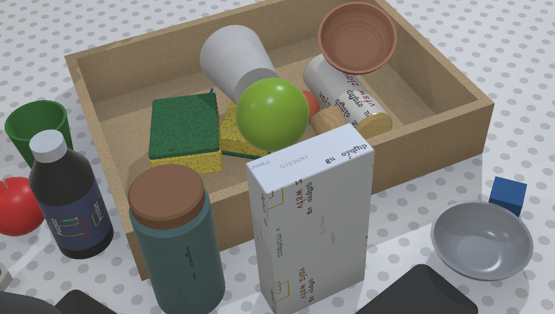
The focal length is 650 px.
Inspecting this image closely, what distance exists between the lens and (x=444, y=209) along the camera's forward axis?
25.65 inches

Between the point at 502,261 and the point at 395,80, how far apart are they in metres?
0.29

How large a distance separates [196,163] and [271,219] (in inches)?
7.58

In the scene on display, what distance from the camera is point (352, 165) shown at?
0.50 meters

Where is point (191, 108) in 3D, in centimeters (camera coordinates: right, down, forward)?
(-9.5, -5.3, 72.3)

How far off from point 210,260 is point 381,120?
0.27 m

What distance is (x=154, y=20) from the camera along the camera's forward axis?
3.168ft

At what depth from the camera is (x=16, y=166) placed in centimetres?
76.2

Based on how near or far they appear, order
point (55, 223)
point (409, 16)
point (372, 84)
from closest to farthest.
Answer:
point (55, 223) < point (372, 84) < point (409, 16)

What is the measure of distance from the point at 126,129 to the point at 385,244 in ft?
1.13

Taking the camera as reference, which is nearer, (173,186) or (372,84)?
(173,186)

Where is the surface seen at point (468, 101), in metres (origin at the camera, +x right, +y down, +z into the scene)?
(0.209, -0.060, 0.711)

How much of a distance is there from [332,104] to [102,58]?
0.29 m

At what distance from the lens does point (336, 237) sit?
557mm

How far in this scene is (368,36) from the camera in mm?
789

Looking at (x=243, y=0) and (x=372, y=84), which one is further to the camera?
(x=243, y=0)

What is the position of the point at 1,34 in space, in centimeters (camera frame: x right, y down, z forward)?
(-40.5, -17.9, 95.8)

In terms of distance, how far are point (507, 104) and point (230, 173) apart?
0.35 meters

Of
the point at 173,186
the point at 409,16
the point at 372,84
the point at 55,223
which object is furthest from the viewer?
the point at 409,16

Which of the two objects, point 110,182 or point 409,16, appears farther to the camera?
point 409,16

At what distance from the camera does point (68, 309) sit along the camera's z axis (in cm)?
61.2

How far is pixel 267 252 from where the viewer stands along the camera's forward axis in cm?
54.1

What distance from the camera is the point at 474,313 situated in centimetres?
58.9
